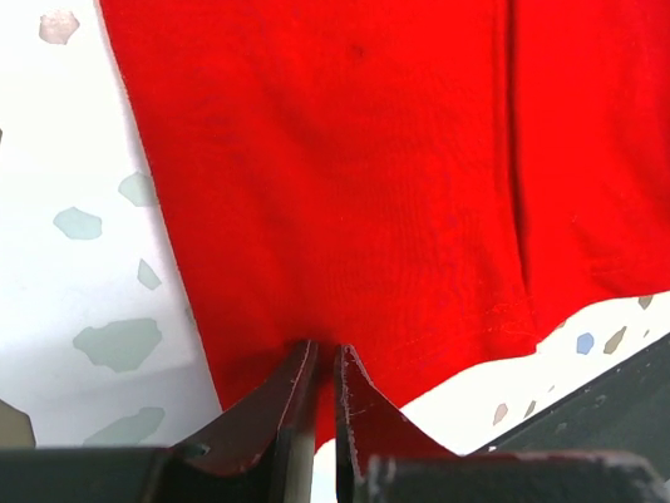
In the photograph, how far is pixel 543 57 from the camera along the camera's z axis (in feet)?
0.533

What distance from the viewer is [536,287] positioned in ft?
0.603

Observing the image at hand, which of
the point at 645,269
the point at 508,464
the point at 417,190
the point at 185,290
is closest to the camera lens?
the point at 508,464

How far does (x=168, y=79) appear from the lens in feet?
0.373

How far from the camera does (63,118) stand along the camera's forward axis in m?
0.108

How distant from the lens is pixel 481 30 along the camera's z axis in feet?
0.492

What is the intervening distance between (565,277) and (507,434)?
3.04 inches

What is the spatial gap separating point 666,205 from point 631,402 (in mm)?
117

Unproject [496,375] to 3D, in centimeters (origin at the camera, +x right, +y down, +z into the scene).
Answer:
(6.8, 5.2, 20.2)

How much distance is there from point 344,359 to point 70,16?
9.7 centimetres

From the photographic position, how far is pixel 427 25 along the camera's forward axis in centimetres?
14.1

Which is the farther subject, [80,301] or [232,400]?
[232,400]

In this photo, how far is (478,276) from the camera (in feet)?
0.558

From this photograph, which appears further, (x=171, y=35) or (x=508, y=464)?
(x=171, y=35)

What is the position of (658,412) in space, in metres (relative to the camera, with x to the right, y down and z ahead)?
(0.193, 0.096, 0.279)

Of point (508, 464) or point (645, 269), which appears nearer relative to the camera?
point (508, 464)

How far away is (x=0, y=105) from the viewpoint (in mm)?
102

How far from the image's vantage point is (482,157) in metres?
0.160

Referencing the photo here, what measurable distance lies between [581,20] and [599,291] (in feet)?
0.367

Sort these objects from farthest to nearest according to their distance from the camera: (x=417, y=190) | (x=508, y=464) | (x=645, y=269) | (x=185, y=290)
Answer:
(x=645, y=269)
(x=417, y=190)
(x=185, y=290)
(x=508, y=464)

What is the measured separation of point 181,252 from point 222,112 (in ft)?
0.118

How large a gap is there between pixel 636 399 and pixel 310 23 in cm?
26.4

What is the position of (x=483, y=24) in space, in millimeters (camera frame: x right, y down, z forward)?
(45, -69, 150)
